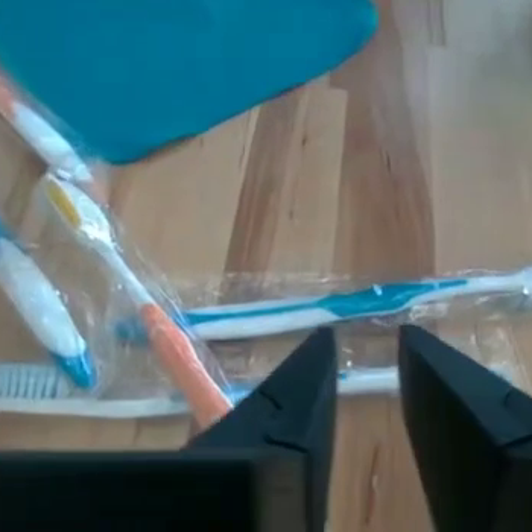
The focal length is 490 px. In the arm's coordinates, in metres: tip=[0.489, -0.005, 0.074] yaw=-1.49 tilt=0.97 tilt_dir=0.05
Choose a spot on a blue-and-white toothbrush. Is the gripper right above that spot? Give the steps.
Blue-and-white toothbrush: at (362, 301)
Going straight down, the gripper lands at: (345, 434)
Error right in the image ≈ 0.006 m
Error up in the image ≈ 0.046 m
Image right, in the arm's axes = (cos(yaw), sin(yaw)) = (cos(-1.49), sin(-1.49)) = (0.081, -0.997)
Image up, in the arm's axes = (-sin(yaw), cos(yaw)) = (0.997, 0.081)
Move = error right * image right + error up * image up = 0.006 * (0.081, -0.997) + 0.046 * (0.997, 0.081) = (0.046, -0.002) m
New position = tip + move = (0.489, -0.005) + (0.046, -0.002) = (0.535, -0.007) m
Distance to move = sqrt(0.046^2 + (-0.002)^2) = 0.046 m
Lined up (within 0.02 m)? 0.046 >= 0.02, so no
